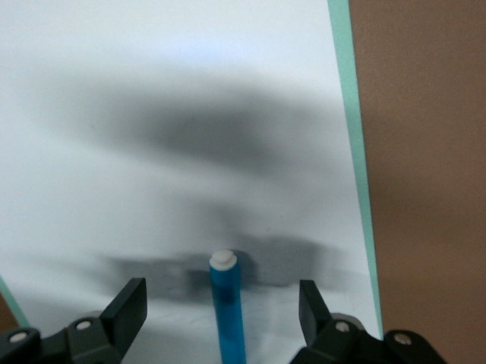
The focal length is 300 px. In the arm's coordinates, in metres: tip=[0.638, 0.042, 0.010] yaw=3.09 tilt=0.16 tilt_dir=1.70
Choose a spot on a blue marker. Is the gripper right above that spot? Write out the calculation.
Blue marker: at (228, 311)
Spot straight below the gripper: (225, 290)
Error right in the image ≈ 0.001 m
Error up in the image ≈ -0.015 m
Image right, in the arm's axes = (cos(yaw), sin(yaw)) = (cos(3.09), sin(3.09)) = (-0.999, 0.052)
Image up, in the arm's axes = (-sin(yaw), cos(yaw)) = (-0.052, -0.999)
Move = error right · image right + error up · image up = 0.001 · (-0.999, 0.052) + (-0.015) · (-0.052, -0.999) = (0.000, 0.015) m
New position = tip + move = (0.638, 0.042) + (0.000, 0.015) = (0.638, 0.057) m
Length of the move = √(0.000² + 0.015²) = 0.015 m
Lined up (within 0.02 m)? 0.015 < 0.02, so yes
